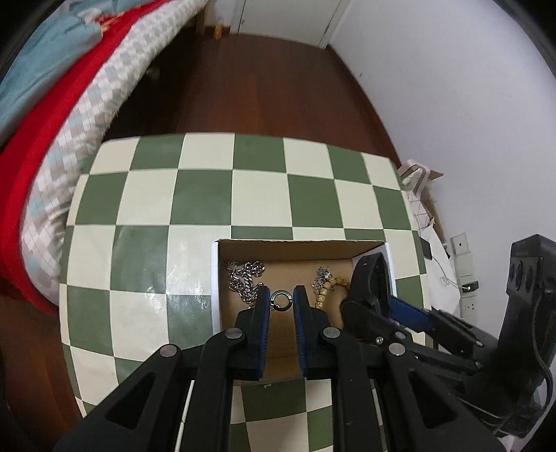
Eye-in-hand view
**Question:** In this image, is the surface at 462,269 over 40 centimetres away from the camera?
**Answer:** yes

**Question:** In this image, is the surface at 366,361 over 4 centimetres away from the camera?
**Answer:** yes

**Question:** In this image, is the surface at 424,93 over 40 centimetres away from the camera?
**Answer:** yes

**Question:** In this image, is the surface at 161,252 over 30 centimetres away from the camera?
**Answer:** no

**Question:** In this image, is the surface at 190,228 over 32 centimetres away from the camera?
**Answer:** no

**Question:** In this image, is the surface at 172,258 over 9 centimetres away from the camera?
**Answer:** yes

